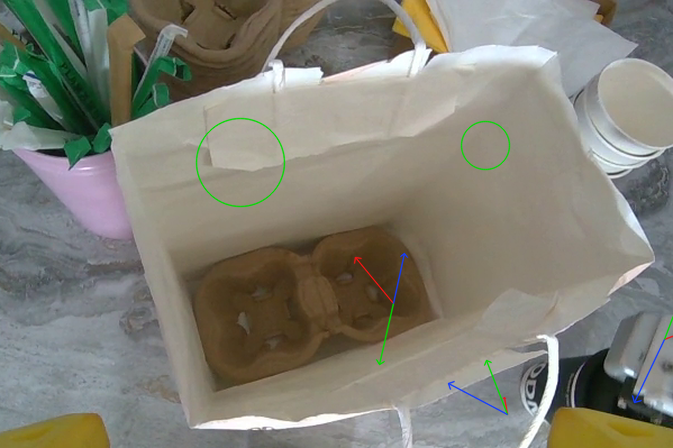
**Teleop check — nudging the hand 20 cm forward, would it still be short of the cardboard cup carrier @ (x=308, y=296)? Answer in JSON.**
{"estimate": true}

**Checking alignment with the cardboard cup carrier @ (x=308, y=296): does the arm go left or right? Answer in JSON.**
{"estimate": "left"}

